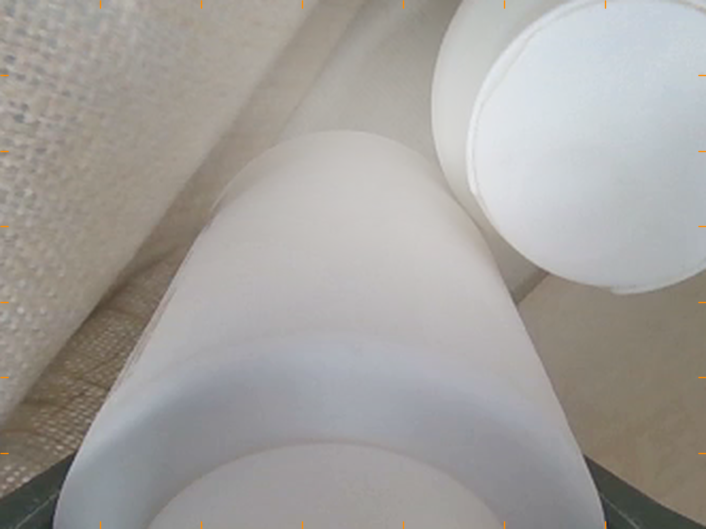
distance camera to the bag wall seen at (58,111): 13.4 centimetres
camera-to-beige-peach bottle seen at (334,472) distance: 8.8 centimetres
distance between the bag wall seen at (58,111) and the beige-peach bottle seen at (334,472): 7.9 centimetres
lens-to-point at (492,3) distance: 14.0 centimetres
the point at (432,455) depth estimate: 9.4 centimetres
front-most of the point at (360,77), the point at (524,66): The point at (524,66)
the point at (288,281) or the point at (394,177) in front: The point at (288,281)
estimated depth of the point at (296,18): 16.1 centimetres
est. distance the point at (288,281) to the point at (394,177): 5.4 centimetres
